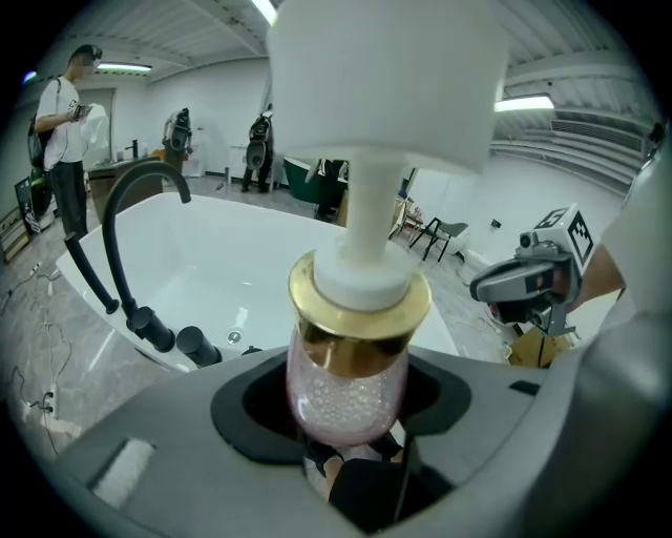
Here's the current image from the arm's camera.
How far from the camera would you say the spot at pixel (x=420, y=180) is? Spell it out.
Two hundred ninety-three centimetres
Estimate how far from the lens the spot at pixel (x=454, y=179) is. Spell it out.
Two hundred eighty centimetres
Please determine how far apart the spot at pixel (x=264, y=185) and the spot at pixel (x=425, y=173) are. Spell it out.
Three hundred twenty-eight centimetres
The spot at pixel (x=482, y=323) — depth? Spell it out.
One hundred fifty-six centimetres
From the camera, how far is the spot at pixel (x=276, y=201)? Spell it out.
Two hundred forty-five centimetres
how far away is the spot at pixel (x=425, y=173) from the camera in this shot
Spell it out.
Two hundred eighty-four centimetres
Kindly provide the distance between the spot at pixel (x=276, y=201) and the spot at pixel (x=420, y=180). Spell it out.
Two hundred ninety-four centimetres
